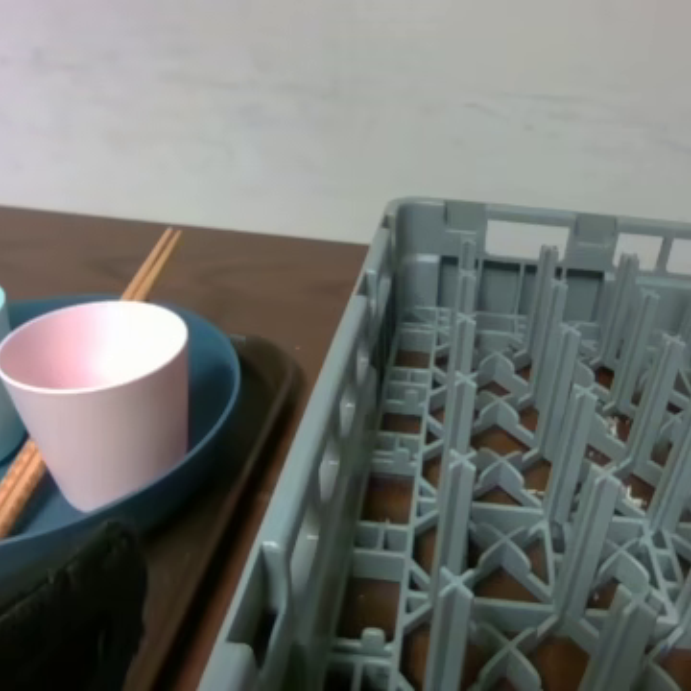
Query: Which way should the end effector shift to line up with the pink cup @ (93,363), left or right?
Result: left
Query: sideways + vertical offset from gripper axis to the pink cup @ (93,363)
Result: left by 17.2 centimeters, down by 6.5 centimeters
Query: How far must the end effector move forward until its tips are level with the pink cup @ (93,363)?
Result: around 20.1 centimeters
